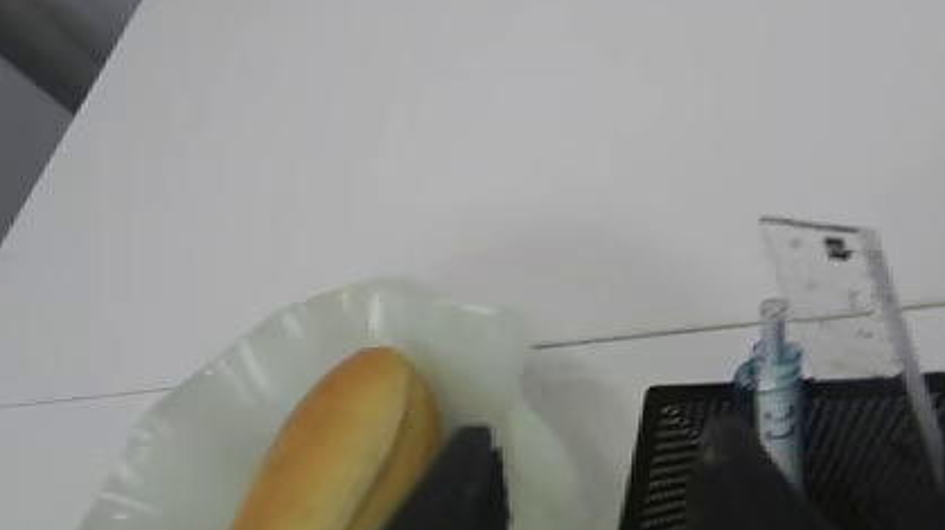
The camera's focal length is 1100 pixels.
Q: The ruler at (849, 319): still ahead of the fingertips after they advance 5 cm in the direction they face? True or false?
A: True
Q: How far should the hand move laterally to line up with the ruler at (849, 319)? I need it in cm. Leave out the unit. Use signs: + is right.
A: 5.5
